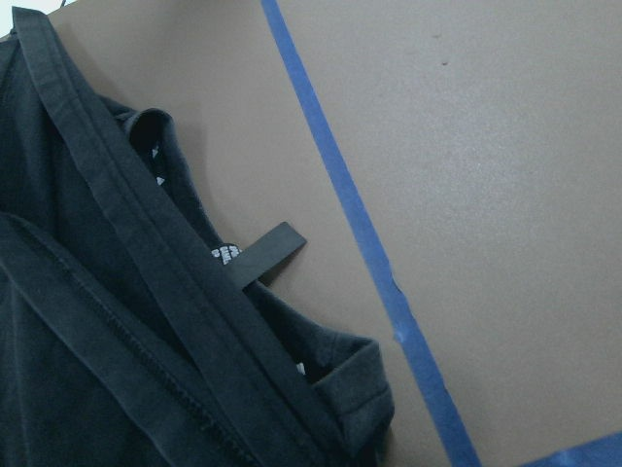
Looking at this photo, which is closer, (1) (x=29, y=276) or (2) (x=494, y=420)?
(2) (x=494, y=420)

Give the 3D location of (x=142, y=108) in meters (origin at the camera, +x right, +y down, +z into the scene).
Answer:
(-0.110, -0.080, 0.290)

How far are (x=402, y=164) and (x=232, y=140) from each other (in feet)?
0.323

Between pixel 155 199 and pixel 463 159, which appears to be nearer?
pixel 463 159

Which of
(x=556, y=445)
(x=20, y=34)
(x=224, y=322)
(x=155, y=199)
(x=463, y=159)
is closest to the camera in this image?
(x=556, y=445)

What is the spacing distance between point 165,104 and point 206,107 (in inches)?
1.24

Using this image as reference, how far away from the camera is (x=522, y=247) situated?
0.187 meters

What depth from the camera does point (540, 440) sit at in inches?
6.16

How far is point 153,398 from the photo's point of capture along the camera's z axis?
0.606 ft

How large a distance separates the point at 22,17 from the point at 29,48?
1.55 inches

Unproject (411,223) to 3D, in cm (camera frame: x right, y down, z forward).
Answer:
(4.5, -0.4, 20.5)

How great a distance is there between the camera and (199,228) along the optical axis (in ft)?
0.755

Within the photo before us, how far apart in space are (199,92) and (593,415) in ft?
0.845

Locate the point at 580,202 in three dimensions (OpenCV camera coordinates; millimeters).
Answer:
(113, -12, 189)

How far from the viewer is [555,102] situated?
0.213 metres

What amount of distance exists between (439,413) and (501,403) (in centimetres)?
2.2

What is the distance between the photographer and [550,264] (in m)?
0.181

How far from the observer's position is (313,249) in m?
0.212

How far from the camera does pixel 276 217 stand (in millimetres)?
226

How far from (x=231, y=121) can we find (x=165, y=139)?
0.132 feet

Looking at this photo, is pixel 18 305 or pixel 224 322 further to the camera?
pixel 18 305

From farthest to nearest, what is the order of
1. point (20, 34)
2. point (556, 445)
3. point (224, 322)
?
point (20, 34) → point (224, 322) → point (556, 445)

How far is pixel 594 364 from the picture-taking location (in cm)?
16.2
